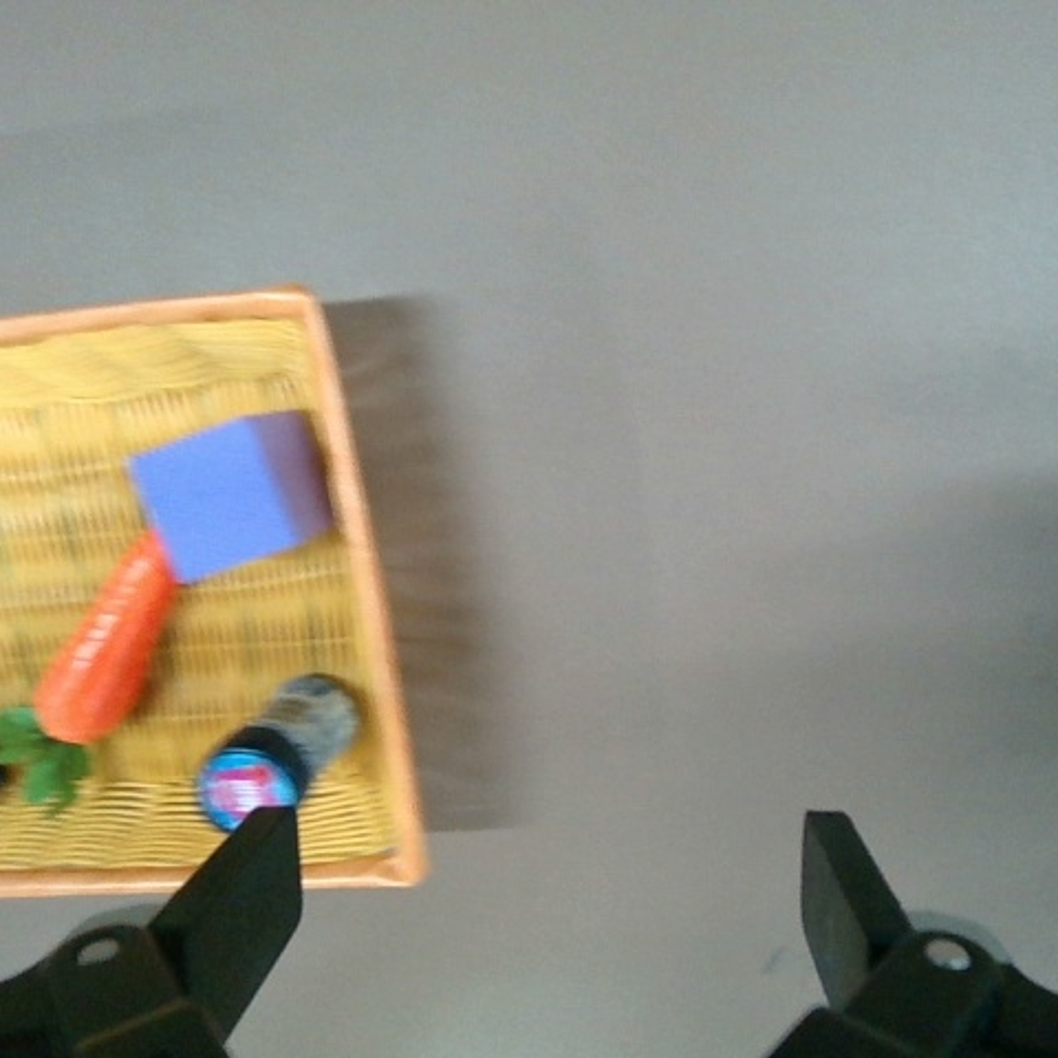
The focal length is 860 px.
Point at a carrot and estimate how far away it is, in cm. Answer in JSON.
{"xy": [91, 688], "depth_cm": 43.4}
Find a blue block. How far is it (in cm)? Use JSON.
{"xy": [232, 494], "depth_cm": 37.6}
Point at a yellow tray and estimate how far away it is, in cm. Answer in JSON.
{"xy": [20, 417], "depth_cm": 44.3}
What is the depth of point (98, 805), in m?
0.475
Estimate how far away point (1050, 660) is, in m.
0.434
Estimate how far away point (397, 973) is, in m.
0.503
